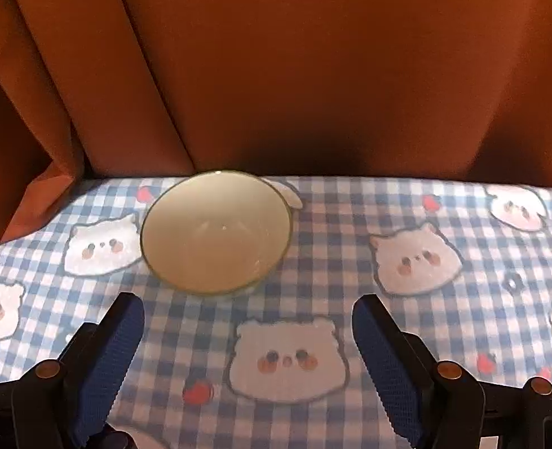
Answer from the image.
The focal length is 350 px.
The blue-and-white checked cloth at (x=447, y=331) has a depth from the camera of 28.7 centimeters.
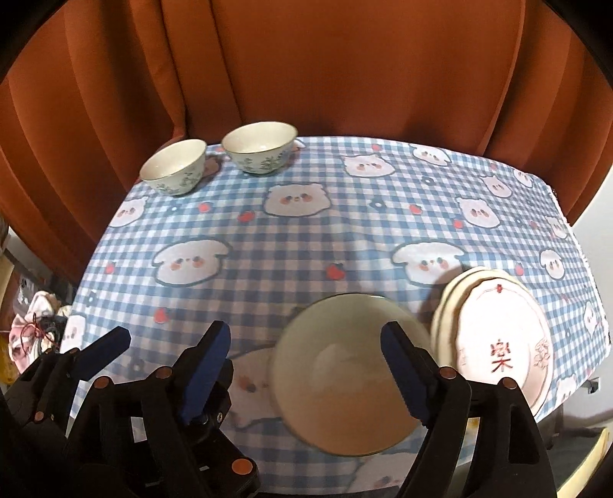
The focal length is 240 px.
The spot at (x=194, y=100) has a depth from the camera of 34.6 centimeters.
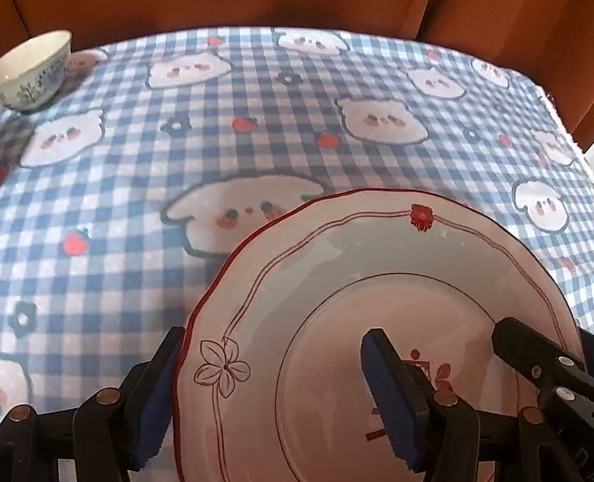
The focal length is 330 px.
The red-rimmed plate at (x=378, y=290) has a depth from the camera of 13.9 centimeters.
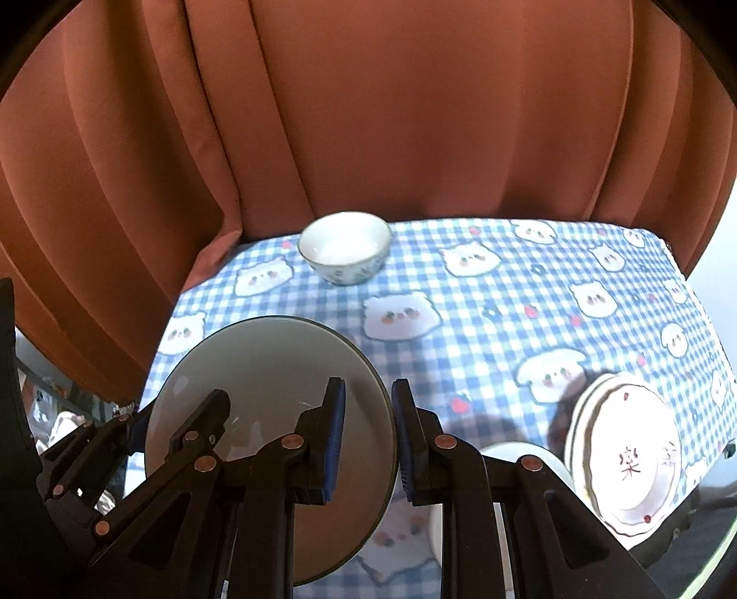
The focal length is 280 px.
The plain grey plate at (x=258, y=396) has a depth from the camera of 13.6 centimeters.
